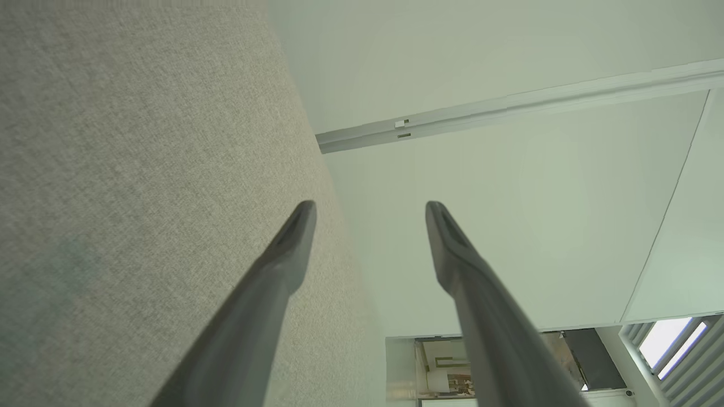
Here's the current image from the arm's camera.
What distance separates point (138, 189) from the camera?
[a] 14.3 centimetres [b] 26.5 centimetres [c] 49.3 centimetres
a

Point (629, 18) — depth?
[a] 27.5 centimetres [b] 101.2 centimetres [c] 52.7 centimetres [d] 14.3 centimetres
c

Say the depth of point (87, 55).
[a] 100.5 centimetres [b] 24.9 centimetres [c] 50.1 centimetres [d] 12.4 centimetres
d

